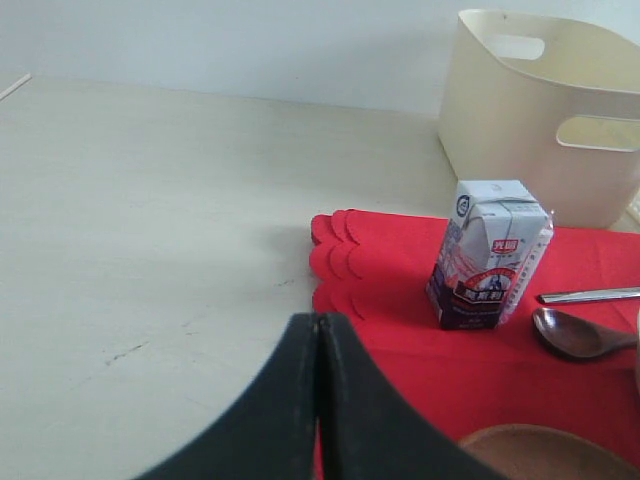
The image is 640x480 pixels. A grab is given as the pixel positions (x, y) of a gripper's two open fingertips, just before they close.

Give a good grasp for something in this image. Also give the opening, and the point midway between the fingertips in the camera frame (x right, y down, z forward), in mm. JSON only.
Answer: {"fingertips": [[431, 209], [561, 256]], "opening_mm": 84, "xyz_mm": [115, 9, 324]}

